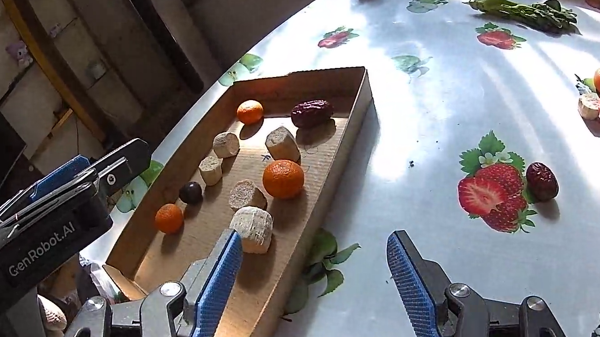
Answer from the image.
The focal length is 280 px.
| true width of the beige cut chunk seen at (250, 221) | 3.2 cm |
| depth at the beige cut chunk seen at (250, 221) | 20.2 cm |
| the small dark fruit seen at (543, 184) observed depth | 14.8 cm |
